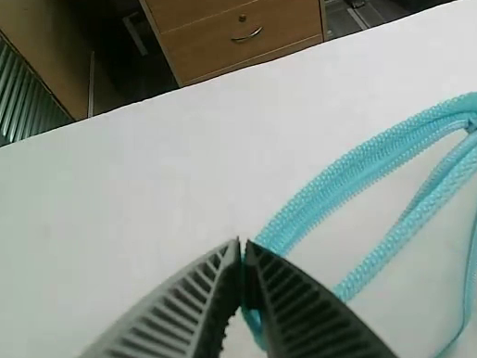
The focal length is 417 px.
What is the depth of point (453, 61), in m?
0.55
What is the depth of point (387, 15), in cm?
233.7
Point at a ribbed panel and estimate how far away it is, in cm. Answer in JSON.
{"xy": [6, 92], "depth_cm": 119.8}
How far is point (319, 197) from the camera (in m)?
0.15
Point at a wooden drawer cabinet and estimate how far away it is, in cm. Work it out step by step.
Position in the image: (201, 14)
Edges: (146, 14), (321, 14)
Size in the image = 321 - 146 = 175 px
Actual size ≈ 67.8 cm
Distance from the camera = focal length * actual size / size in the image = 417 * 67.8 / 175 = 161.6 cm
